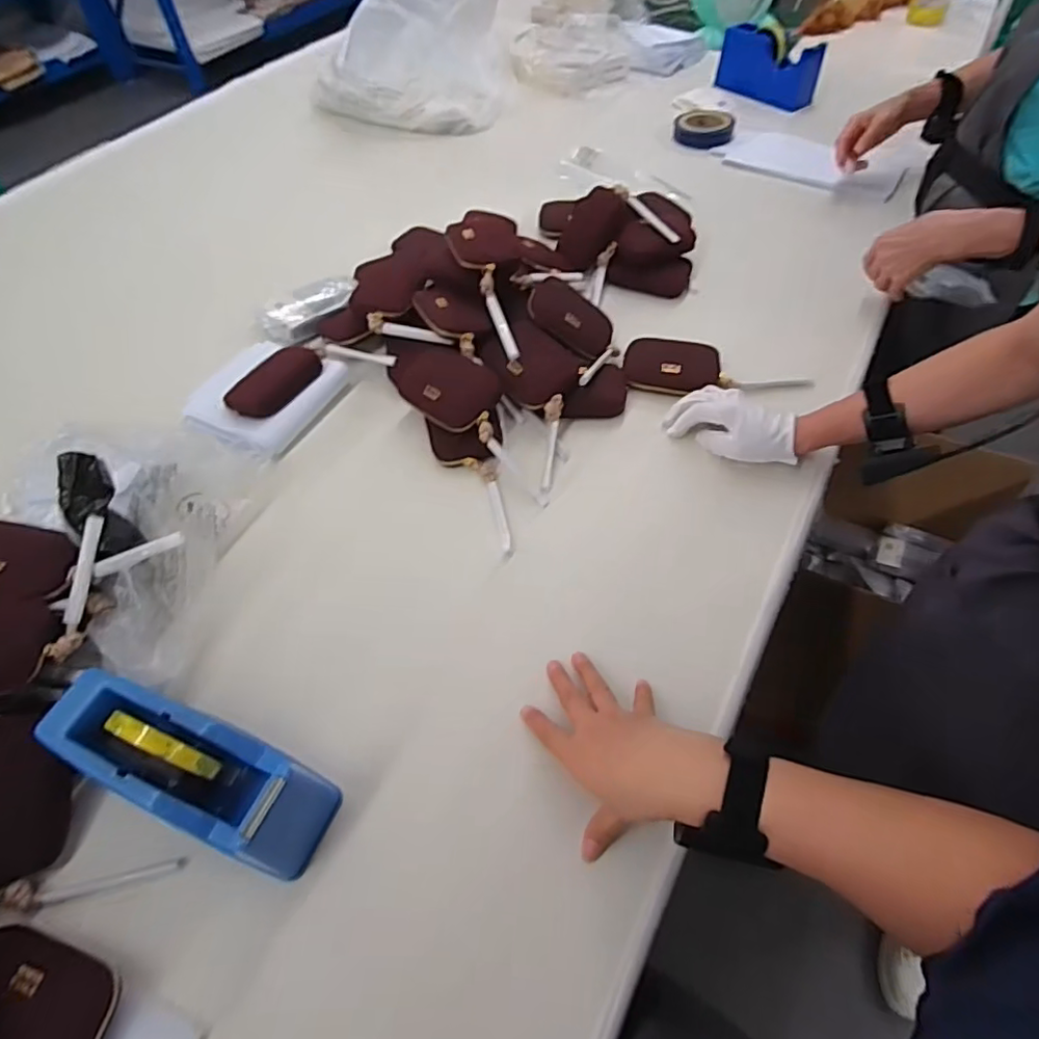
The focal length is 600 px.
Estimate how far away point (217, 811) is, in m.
0.41
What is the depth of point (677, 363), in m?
0.74
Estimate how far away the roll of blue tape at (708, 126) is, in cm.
115.3
